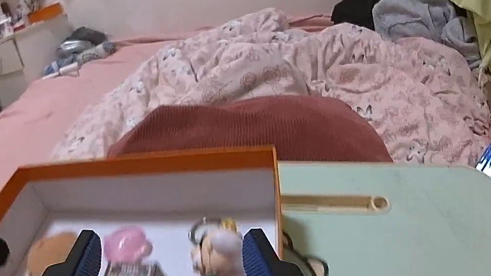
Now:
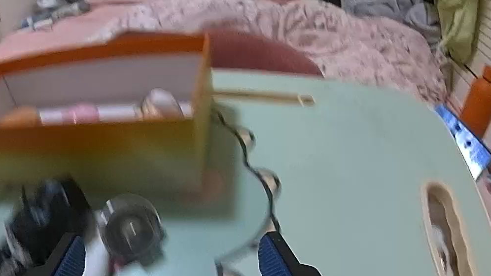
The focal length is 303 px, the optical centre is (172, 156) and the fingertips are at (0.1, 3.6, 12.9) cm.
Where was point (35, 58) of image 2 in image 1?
[68, 166]
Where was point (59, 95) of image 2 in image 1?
[98, 206]
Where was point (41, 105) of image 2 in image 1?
[77, 213]
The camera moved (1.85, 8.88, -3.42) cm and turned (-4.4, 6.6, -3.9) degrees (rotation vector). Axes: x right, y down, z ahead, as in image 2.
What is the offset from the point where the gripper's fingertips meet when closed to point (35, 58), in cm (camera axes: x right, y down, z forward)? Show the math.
In image 1: (68, 166)
Lens distortion: too large to triangulate
Depth by eye ≈ 28.9 cm
Right of the camera ≈ -14.6 cm
Down from the camera ≈ -10.5 cm
From the fingertips = (right, down, depth) - fingertips = (-14.6, -10.5, 28.9) - (0.1, 3.6, 12.9) = (-14.7, -14.1, 16.0) cm
Would closing now pinch that exact spot? no
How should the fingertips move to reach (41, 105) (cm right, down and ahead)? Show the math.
In image 1: (77, 213)
Lens distortion: too large to triangulate
Depth by eye ≈ 32.8 cm
Right of the camera ≈ -15.4 cm
Down from the camera ≈ -6.0 cm
From the fingertips = (right, down, depth) - fingertips = (-15.4, -6.0, 32.8) - (0.1, 3.6, 12.9) = (-15.5, -9.6, 19.9) cm
Would closing now pinch that exact spot? no
